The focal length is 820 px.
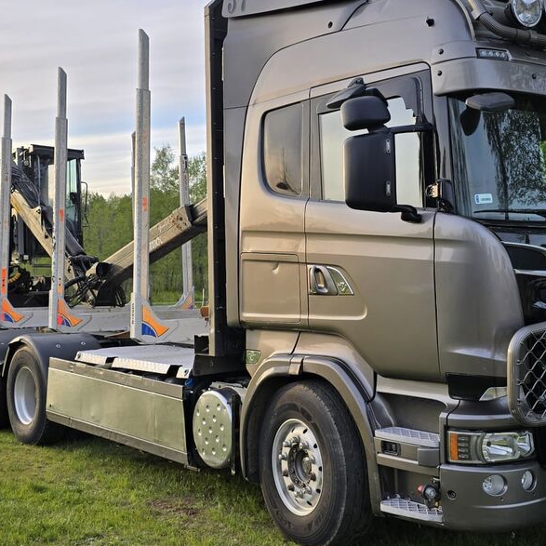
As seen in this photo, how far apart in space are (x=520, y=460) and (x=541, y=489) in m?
0.20

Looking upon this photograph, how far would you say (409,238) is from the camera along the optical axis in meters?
4.46

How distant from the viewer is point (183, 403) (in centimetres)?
606

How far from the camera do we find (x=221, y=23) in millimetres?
6209

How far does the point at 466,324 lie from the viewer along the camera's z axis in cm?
421

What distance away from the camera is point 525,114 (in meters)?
4.59

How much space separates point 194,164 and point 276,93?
142 feet

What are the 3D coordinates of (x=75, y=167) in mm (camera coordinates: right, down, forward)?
(-2888, -1546, 12134)

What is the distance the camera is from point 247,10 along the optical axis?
5.88 meters

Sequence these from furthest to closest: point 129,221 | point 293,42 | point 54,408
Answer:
point 129,221
point 54,408
point 293,42

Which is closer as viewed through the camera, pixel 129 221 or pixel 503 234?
pixel 503 234

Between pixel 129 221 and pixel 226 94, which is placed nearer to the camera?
pixel 226 94

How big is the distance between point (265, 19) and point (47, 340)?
13.9 ft

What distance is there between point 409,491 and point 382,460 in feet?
0.75

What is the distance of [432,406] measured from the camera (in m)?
4.47

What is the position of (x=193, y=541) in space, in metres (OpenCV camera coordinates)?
(-0.49, 1.68, 5.21)

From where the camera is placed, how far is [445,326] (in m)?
4.29

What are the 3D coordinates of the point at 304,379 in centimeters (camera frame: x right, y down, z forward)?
(20, 66, 516)

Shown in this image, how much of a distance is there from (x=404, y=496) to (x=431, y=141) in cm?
196

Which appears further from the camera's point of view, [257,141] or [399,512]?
[257,141]

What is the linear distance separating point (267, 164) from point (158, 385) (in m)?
1.98

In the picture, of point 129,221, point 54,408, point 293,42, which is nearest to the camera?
point 293,42

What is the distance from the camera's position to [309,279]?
510 cm
